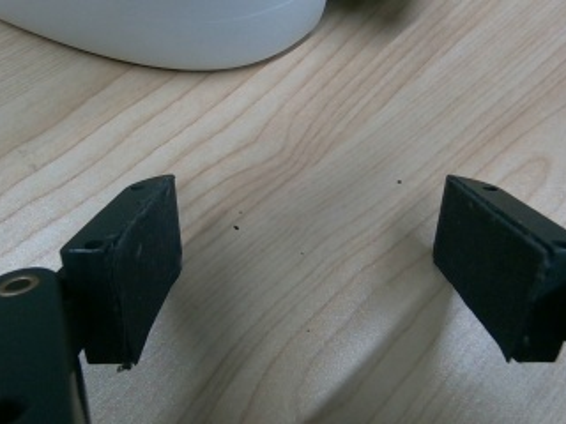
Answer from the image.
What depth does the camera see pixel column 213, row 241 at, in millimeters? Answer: 106
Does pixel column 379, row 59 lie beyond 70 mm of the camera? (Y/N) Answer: Y
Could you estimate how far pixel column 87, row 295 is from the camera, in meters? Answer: 0.065
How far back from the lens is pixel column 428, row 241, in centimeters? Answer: 10.7
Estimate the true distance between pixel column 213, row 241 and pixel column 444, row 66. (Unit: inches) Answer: 4.0
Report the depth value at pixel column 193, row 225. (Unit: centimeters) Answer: 10.8
